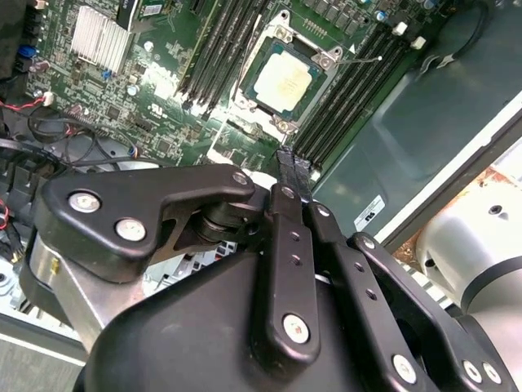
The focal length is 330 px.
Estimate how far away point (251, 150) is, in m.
0.341
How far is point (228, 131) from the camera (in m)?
0.331
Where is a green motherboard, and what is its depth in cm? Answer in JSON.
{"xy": [205, 81], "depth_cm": 30.1}
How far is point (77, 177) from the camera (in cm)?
7.6
